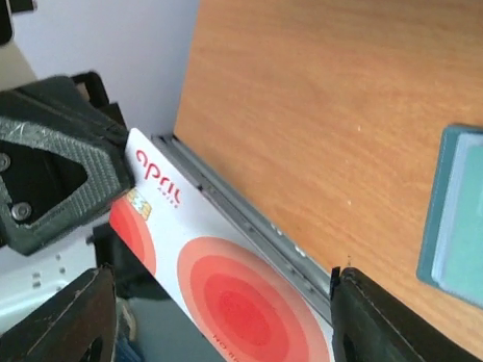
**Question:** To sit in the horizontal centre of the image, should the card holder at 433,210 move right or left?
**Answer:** Left

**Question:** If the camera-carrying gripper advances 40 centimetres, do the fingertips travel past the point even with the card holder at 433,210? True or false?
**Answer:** True

